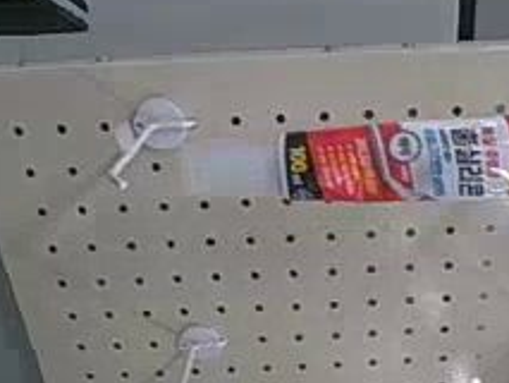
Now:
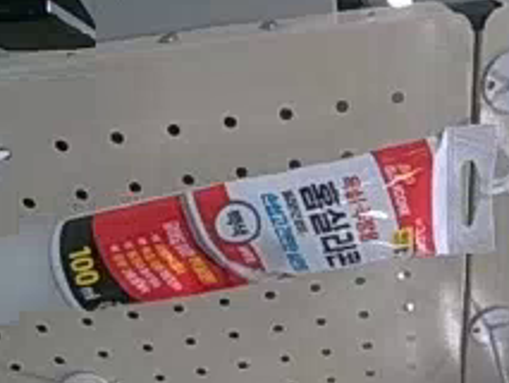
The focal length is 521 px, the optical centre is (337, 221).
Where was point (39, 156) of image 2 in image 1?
[219, 129]
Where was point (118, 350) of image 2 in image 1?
[234, 307]
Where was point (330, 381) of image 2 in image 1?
[407, 362]
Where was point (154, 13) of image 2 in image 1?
[319, 29]
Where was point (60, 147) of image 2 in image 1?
[235, 121]
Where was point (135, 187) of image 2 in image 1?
hidden
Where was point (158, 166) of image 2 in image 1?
hidden
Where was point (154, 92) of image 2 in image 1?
[316, 85]
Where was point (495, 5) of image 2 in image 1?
out of view
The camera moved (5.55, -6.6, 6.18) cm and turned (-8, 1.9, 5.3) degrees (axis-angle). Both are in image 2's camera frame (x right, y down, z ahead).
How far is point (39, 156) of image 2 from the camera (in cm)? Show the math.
Match in image 1: (219, 129)
Lens distortion: small
Without the rotation = (219, 129) rotated by (8, -1.9, -5.3) degrees = (184, 63)
Disparity in x = 184 - 39 = 145 px
Pixels from centre = 184 - 337 = -153 px
Depth = (focal length * move right - pixels from centre * move ahead) / disparity = (521 * 5.55 - (-153) * 6.18) / 145 = (2891.55 - (-945.54)) / 145 = 3837.09 / 145 = 26.5 cm
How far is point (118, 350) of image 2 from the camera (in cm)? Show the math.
Match in image 1: (234, 307)
Lens distortion: small
Without the rotation = (234, 307) rotated by (8, -1.9, -5.3) degrees = (223, 244)
Disparity in y = 244 - 350 = -106 px
Pixels from centre = 244 - 221 = 23 px
Depth = (focal length * move down - pixels from centre * move ahead) / disparity = (521 * (-6.6) - 23 * 6.18) / (-106) = (-3438.6 - 142.14) / (-106) = -3580.74 / (-106) = 33.8 cm
